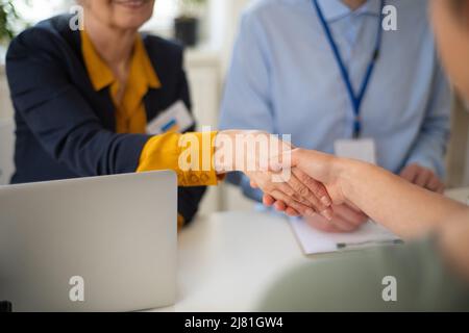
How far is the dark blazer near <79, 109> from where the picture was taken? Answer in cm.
Approximately 123.0 cm.
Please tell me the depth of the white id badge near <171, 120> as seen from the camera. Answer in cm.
The camera is 138.4 cm from the white id badge near <171, 120>.
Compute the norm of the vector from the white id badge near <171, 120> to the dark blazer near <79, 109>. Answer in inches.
Roughly 7.9 in in a straight line.
